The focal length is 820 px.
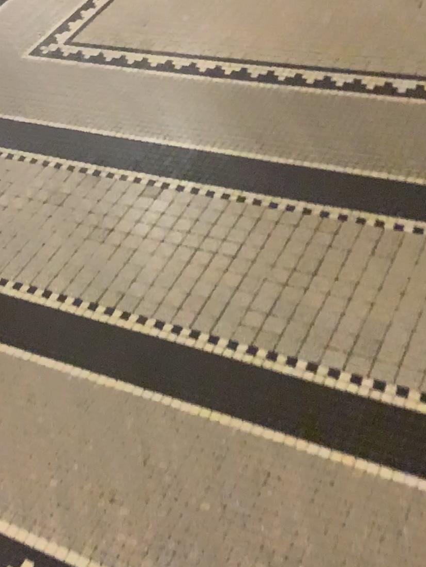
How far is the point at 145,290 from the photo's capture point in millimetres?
1713

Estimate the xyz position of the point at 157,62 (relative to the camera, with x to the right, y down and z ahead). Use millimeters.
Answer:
(-164, -654, 2408)

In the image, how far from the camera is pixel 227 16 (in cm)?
256

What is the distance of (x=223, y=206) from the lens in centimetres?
188

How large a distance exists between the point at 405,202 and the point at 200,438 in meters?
0.73

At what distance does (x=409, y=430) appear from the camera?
4.55 feet

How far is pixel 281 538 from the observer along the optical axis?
1267 mm

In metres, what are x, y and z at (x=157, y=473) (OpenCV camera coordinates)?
(-0.09, 0.32, 1.38)

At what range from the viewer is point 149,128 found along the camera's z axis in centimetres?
217

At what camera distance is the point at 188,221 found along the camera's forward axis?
1.86 m

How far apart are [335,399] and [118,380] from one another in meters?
0.41

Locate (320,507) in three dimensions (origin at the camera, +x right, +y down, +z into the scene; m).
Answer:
(0.16, 0.35, 1.30)

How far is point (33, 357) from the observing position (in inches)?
63.9

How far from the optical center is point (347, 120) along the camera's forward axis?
80.7 inches
